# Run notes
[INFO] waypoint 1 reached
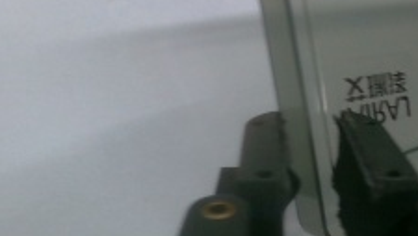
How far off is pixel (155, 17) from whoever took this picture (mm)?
169 mm

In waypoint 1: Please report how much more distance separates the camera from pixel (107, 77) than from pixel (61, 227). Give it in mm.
30 mm

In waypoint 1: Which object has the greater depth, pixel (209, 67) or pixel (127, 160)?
pixel (209, 67)

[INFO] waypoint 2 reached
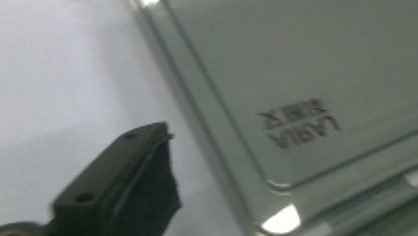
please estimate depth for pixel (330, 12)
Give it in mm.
199 mm

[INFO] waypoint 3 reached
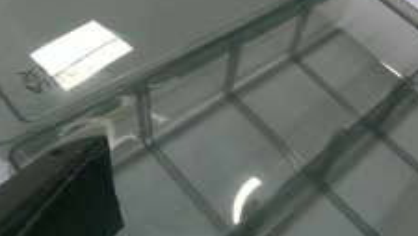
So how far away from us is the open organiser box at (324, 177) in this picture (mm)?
186 mm

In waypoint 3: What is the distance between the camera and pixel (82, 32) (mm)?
224 mm

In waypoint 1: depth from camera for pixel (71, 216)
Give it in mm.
120 mm

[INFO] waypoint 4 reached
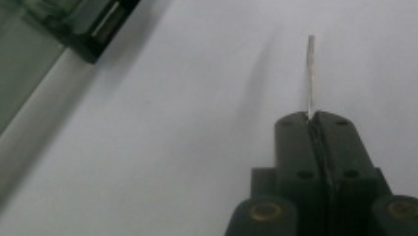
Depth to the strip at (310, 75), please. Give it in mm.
129 mm

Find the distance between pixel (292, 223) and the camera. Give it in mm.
66 mm

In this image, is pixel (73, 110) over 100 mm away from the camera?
yes

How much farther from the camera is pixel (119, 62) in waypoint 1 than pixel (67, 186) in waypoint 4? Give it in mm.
28 mm

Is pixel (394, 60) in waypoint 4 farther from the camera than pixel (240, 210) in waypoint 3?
no

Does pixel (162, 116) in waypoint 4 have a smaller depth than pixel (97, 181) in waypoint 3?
no

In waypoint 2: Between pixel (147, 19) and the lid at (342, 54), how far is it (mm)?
89 mm

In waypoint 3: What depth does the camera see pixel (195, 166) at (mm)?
185 mm

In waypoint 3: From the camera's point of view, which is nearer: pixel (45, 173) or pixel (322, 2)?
pixel (45, 173)

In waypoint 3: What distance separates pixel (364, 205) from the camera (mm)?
180 mm

